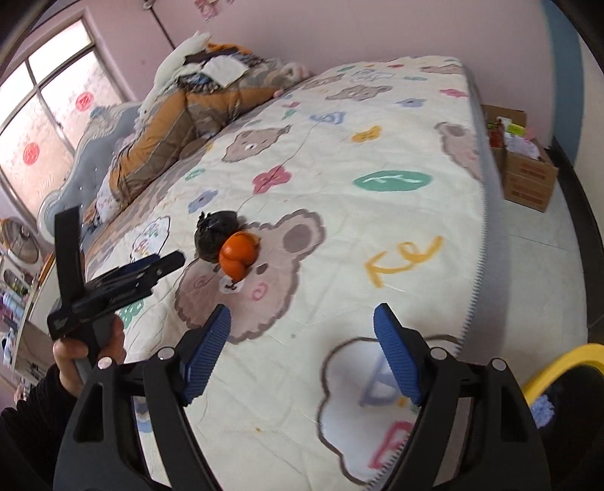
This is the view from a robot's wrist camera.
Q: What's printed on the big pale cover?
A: Cartoon bears, leaves, flowers and letters
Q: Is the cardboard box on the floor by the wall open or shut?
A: The cardboard box is open, with things inside it.
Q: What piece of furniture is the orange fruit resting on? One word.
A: Bed
Q: Could you tell me how far apart pixel (325, 352) and the bag at (214, 233) really are?
A: Approximately 8.4 inches.
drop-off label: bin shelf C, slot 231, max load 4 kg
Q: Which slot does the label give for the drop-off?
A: The label gives slot 231.
Q: Which lies at the greater depth: pixel (325, 352) or the bag at (214, 233)?
A: The bag at (214, 233).
Q: Say which is more distant from the camera: pixel (254, 295) or pixel (198, 232).
A: Pixel (198, 232).
